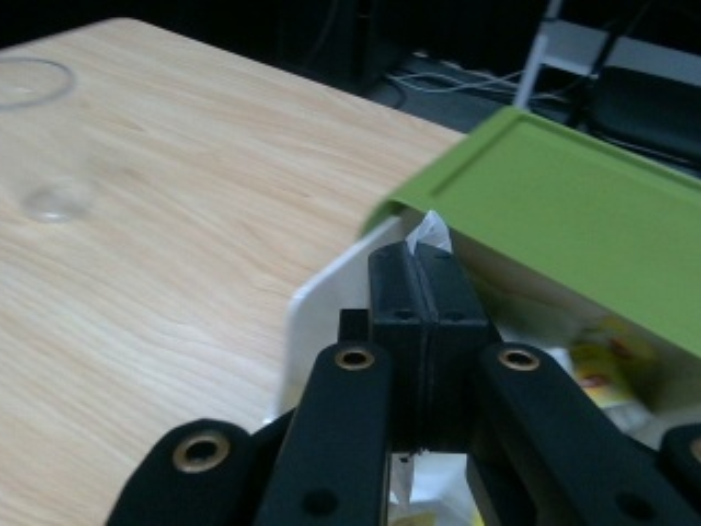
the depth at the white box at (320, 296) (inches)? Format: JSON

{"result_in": 6.8}

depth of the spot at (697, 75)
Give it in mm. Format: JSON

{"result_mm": 1452}

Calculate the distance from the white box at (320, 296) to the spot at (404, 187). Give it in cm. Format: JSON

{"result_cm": 5.8}

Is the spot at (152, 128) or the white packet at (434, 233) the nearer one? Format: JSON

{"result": "white packet at (434, 233)"}

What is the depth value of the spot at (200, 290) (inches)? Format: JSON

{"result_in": 12.3}

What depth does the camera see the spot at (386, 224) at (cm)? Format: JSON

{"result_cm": 19.2}

